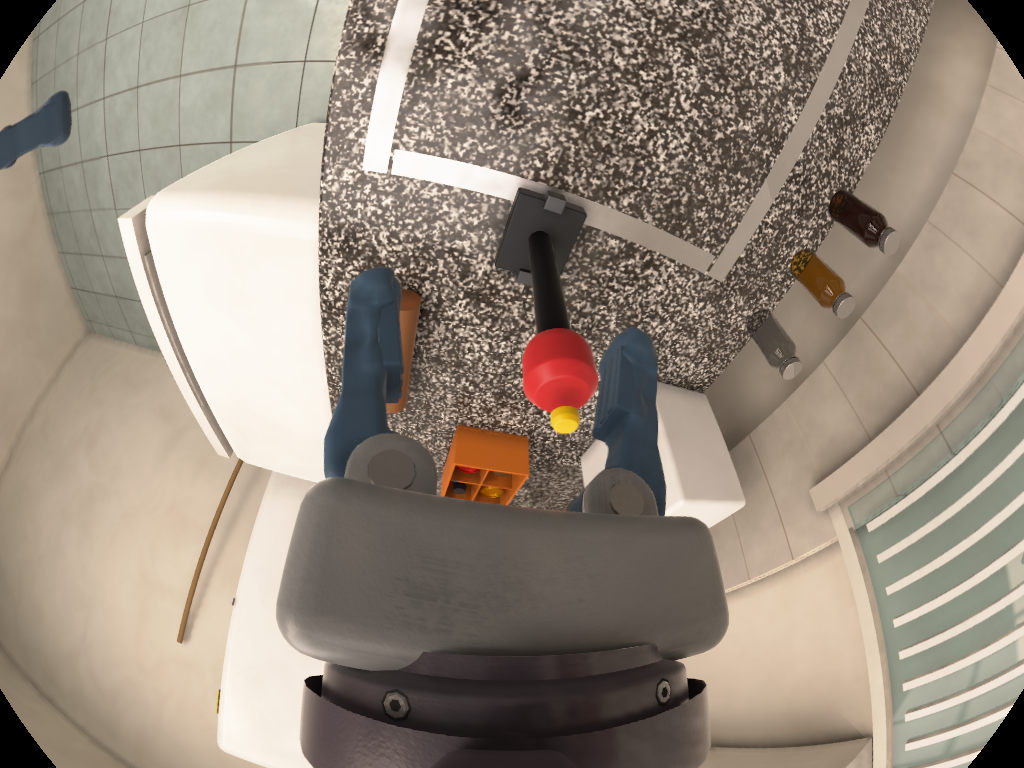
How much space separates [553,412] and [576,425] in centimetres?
1.8

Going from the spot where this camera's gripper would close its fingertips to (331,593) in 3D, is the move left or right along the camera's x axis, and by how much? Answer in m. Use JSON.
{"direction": "left", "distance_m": 0.021}

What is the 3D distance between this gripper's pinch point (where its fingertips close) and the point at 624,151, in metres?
0.385

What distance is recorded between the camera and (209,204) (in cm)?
43.0

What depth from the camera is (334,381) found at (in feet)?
2.174

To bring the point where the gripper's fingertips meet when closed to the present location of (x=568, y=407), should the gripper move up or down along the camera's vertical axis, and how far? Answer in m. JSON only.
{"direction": "down", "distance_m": 0.037}

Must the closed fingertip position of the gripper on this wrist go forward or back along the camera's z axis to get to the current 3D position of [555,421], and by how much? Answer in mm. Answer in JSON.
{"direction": "forward", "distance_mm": 112}

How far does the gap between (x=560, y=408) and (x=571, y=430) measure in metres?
0.018

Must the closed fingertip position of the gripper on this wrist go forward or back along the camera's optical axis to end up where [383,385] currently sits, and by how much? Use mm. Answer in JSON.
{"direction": "back", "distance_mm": 39}

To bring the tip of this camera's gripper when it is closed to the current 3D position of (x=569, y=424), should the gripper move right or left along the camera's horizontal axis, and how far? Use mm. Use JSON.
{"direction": "right", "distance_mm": 39}

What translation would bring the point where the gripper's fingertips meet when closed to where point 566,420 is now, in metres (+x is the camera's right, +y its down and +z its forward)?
(0.037, 0.045, 0.109)

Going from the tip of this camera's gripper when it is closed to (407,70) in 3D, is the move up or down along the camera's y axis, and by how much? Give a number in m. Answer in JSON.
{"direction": "up", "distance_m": 0.335}

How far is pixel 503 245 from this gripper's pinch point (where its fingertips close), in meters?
0.351

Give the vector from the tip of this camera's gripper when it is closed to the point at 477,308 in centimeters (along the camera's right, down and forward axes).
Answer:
(-5.2, -9.5, 42.3)

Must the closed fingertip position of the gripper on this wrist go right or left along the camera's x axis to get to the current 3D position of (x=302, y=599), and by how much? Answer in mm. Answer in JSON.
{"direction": "left", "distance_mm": 24}

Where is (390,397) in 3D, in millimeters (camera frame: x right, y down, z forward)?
(-32, 4, 92)

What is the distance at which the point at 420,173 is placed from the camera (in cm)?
38.7

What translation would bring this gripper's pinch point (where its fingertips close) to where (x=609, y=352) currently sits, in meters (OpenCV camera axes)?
(0.035, 0.011, 0.001)

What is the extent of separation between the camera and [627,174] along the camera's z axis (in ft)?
1.265

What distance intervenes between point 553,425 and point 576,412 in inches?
0.69
